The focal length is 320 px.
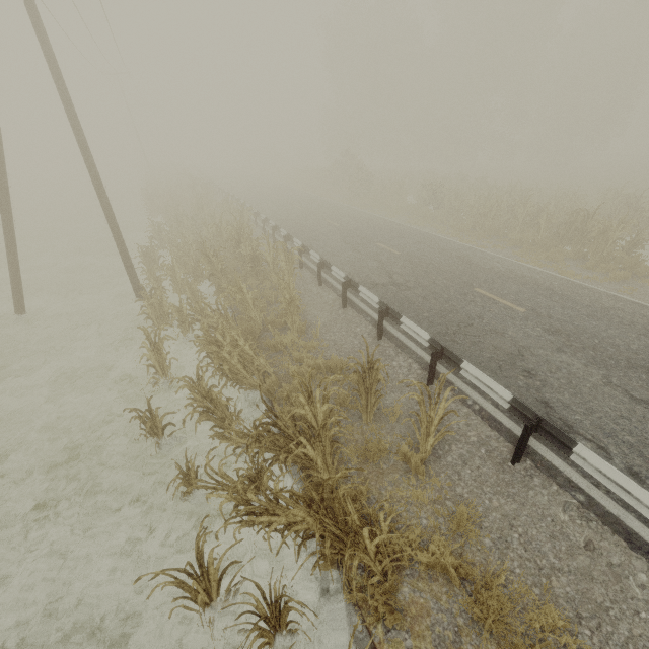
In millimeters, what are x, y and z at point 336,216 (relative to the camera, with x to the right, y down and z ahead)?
(735, -6807, 20453)

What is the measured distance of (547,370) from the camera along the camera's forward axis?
22.3 feet

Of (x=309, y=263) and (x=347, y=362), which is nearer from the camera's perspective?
(x=347, y=362)

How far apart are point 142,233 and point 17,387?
15923 mm

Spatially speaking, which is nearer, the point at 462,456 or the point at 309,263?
the point at 462,456

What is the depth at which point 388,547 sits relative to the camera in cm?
341

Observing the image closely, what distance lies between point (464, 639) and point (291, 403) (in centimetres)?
405

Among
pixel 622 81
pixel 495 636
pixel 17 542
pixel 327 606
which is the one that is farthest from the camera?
pixel 622 81

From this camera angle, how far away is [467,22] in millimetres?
34031

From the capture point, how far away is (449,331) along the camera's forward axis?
27.3 ft

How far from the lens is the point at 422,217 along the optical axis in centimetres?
2069

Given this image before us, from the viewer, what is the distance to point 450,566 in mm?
3740

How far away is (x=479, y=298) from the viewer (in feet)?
32.0

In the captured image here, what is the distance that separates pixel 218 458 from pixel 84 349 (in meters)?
6.54

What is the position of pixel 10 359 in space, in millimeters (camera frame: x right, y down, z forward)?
(-9219, 1028, 9531)

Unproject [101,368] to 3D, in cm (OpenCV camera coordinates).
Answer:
(-622, 123, 907)

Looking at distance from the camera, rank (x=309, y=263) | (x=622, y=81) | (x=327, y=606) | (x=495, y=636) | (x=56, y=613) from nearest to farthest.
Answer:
(x=495, y=636) < (x=327, y=606) < (x=56, y=613) < (x=309, y=263) < (x=622, y=81)

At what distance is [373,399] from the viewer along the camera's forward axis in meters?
5.70

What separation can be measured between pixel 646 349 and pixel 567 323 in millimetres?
1549

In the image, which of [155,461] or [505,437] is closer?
[505,437]

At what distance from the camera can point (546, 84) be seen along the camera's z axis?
3434 cm
